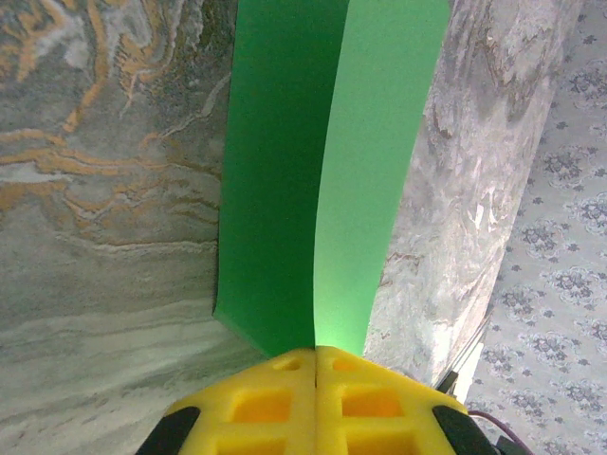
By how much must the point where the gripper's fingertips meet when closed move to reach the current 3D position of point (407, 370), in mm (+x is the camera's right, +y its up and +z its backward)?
(78, -79, -204)

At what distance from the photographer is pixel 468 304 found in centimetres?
42.7

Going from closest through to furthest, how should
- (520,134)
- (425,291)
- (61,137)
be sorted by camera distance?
(61,137) → (425,291) → (520,134)

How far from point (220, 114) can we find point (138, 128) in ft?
0.067

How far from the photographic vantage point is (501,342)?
2.143 ft

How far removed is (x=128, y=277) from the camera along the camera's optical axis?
0.081 m

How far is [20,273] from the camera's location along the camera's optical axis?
6.4 cm

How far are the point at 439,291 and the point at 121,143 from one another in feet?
0.922

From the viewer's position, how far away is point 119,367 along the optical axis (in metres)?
0.086

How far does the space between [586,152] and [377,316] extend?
1.691ft

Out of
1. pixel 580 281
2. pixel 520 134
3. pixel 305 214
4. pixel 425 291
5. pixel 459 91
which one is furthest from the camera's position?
pixel 580 281

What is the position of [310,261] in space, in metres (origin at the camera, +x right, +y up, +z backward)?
(0.001, -0.008, -0.086)

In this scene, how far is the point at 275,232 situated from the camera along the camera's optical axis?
0.089 m

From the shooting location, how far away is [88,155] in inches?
2.66

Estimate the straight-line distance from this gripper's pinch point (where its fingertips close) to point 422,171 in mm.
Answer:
136

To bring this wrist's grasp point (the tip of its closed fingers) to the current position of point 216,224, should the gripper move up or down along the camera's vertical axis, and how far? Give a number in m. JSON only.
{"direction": "up", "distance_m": 0.036}

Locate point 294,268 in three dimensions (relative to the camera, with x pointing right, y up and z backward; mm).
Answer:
(-3, -10, -89)

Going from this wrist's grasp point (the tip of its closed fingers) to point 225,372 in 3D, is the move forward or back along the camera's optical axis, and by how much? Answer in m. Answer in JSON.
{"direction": "forward", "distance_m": 0.025}

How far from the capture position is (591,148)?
0.531 meters

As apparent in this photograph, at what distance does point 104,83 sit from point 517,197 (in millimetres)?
518

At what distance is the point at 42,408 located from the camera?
0.075m

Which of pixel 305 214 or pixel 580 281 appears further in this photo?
pixel 580 281

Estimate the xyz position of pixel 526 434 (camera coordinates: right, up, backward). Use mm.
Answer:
(391, -369, -657)

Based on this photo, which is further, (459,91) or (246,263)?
(459,91)

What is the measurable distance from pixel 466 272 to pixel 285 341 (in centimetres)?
31.4

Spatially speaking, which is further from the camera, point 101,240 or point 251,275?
point 251,275
